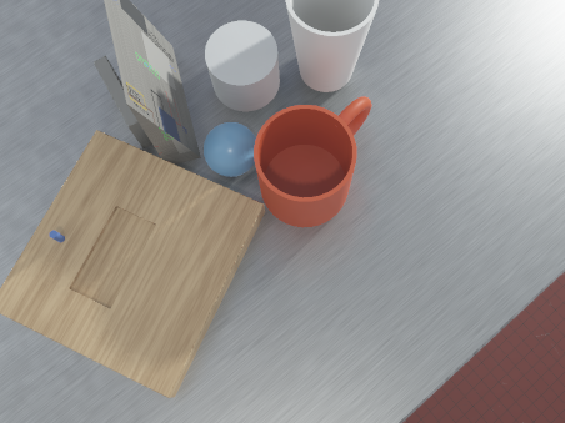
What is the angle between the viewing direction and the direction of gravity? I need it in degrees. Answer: about 14 degrees
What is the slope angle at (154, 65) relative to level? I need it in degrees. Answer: about 77 degrees
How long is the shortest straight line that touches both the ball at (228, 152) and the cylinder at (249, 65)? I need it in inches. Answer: about 0.8 inches
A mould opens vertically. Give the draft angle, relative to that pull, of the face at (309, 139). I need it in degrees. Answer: about 1 degree
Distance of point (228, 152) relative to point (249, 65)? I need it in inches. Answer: about 2.8 inches
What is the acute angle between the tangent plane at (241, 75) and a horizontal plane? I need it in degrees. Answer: about 0 degrees
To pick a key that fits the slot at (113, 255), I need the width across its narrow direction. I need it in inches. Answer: about 1.4 inches
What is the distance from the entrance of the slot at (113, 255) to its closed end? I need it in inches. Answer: about 0.2 inches
